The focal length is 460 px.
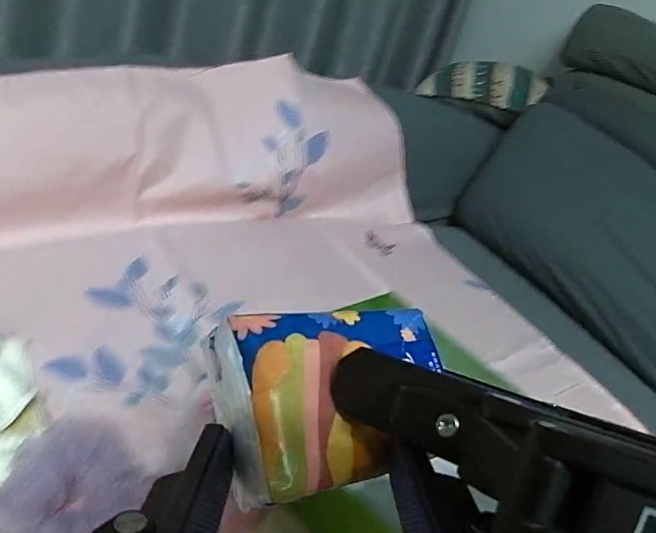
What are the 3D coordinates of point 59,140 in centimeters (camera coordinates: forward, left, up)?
(48.8, 33.6, 17.0)

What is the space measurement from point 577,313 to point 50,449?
798 millimetres

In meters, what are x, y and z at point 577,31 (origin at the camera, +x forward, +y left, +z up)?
(0.916, -0.629, 0.620)

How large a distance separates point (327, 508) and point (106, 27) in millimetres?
997

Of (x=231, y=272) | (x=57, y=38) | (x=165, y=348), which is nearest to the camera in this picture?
(x=165, y=348)

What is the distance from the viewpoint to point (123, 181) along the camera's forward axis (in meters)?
0.555

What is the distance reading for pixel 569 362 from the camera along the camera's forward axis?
592 mm

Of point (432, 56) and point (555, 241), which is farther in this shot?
point (432, 56)

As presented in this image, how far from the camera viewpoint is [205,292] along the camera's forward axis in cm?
47.2

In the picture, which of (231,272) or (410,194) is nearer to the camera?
(231,272)

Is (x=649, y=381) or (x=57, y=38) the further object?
(x=57, y=38)

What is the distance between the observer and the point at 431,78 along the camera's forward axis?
3.560ft

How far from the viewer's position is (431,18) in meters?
1.276

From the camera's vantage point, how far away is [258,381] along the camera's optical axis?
0.359ft

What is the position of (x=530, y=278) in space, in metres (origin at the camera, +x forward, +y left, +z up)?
(0.802, -0.384, -0.014)

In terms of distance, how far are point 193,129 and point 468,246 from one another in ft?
1.802

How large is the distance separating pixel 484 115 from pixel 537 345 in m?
0.684

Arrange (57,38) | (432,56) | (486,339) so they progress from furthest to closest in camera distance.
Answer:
(432,56)
(57,38)
(486,339)

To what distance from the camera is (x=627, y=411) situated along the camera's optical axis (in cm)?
52.3

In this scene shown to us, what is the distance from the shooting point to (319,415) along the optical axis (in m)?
0.109

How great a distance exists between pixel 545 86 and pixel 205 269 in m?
1.008

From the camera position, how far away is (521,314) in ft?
2.233

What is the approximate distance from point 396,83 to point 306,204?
2.938 ft
